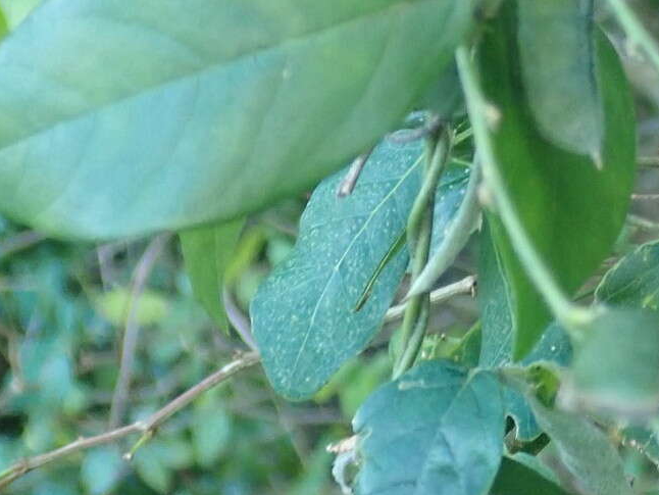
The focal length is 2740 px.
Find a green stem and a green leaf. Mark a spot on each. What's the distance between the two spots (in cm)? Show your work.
Green stem: at (509, 206), depth: about 36.0 cm
Green leaf: at (202, 77), depth: about 36.4 cm
Difference across the image: about 4.4 cm
Depth difference = 36.4 - 36.0 = 0.4 cm
Distance = sqrt(difference across the image^2 + depth difference^2) = sqrt(4.4^2 + 0.4^2) = 4.4 cm
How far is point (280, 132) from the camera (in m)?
0.36
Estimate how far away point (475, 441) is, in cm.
41.0
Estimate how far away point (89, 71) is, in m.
0.36
